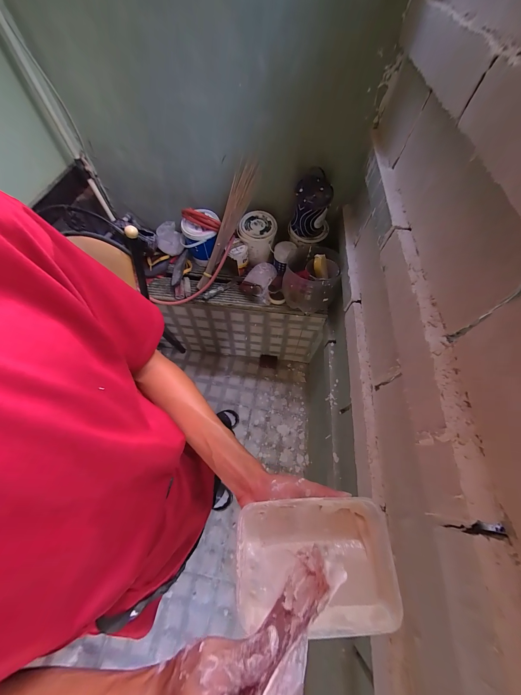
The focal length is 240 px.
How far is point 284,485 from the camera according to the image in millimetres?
308

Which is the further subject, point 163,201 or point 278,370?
point 278,370

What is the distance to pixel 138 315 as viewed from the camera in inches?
12.16

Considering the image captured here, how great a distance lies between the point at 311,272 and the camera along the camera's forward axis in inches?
40.32

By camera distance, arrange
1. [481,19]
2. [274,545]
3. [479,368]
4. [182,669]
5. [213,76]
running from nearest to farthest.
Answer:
[182,669]
[274,545]
[479,368]
[481,19]
[213,76]

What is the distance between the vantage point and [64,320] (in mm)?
193

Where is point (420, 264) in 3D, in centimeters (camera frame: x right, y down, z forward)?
(35.3, -18.4, 52.5)

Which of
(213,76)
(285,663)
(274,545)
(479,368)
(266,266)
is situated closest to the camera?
(285,663)

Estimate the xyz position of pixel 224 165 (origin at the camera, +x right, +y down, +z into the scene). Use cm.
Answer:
(-14.5, -73.9, 96.2)

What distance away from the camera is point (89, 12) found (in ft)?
2.332

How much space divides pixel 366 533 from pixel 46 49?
152.7 cm

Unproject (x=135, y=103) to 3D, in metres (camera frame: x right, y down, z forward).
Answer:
(-0.477, -0.927, 0.904)

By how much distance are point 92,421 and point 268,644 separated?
21.0cm

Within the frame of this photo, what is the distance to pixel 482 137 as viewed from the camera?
0.355 meters

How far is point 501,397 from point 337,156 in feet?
3.393

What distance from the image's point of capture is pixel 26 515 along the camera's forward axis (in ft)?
0.528

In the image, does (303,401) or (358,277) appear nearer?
(358,277)

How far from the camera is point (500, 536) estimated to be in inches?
11.64

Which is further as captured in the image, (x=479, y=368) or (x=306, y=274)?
(x=306, y=274)

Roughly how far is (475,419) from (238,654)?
1.340 ft

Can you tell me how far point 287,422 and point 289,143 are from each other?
1.335 meters

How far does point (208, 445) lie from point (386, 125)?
1088mm

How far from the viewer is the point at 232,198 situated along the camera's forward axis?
3.424ft
